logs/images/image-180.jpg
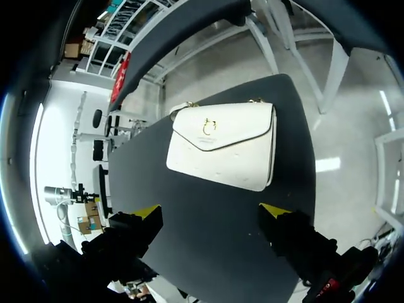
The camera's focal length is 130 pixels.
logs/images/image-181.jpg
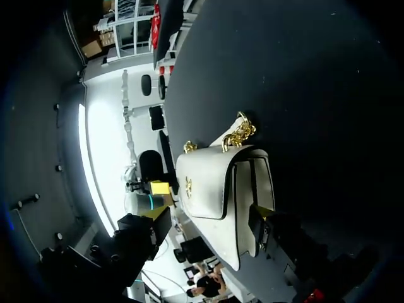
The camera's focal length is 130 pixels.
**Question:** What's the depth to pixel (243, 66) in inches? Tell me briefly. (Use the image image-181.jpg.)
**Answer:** The camera sees pixel (243, 66) at a depth of 4.6 inches.

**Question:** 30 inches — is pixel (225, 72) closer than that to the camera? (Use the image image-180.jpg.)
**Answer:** no

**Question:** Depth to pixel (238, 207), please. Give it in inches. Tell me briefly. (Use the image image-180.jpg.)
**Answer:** Pixel (238, 207) lies at roughly 9.7 inches from the camera.

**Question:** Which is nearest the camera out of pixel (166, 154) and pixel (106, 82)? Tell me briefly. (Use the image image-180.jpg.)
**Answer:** Out of pixel (166, 154) and pixel (106, 82), closest to the camera is pixel (166, 154).

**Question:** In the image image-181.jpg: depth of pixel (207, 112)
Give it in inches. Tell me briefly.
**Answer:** From the lens, pixel (207, 112) is about 8.6 inches away.

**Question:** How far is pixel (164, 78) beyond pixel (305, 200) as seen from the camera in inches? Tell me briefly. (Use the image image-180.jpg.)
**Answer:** Compared with pixel (305, 200), pixel (164, 78) is farther from the lens by 65.6 inches.

